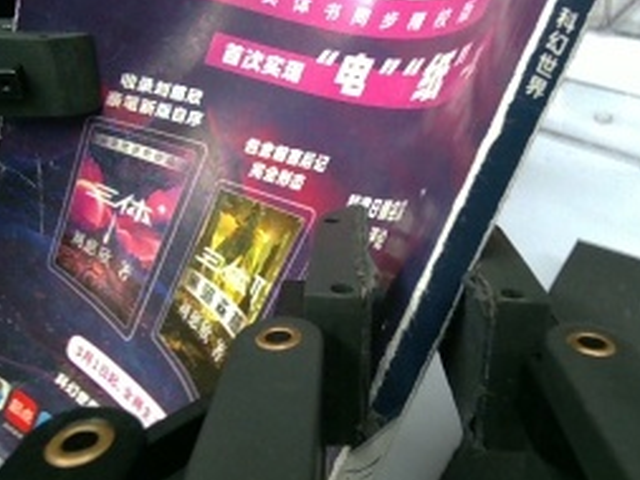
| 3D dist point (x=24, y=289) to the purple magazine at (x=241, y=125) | 10.0 cm |
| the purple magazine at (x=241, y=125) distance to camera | 15.7 cm |
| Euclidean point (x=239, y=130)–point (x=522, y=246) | 13.9 cm |
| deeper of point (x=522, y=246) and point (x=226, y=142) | Point (x=522, y=246) |
